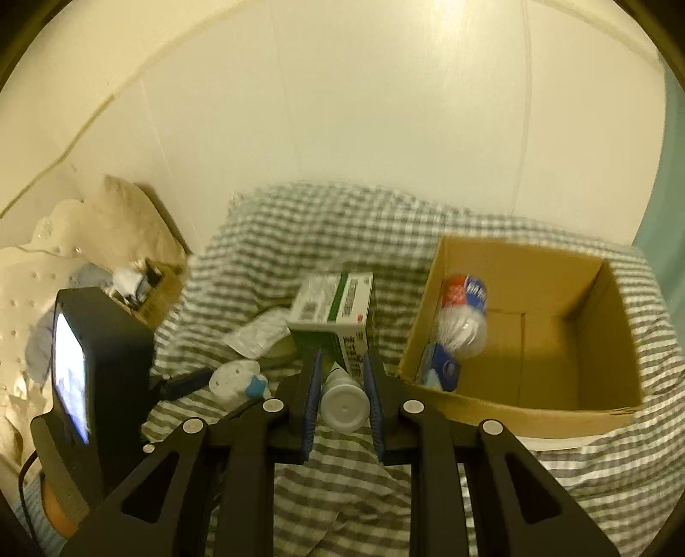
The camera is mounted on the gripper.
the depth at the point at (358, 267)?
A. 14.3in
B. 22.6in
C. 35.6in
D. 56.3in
A
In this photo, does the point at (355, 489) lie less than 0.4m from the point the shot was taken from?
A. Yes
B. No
A
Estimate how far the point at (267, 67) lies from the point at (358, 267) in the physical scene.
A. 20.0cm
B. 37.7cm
B
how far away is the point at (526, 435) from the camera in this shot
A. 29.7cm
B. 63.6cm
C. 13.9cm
C
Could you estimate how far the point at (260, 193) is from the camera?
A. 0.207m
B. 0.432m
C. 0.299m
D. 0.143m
B
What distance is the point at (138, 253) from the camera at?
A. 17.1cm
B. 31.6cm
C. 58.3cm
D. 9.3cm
C
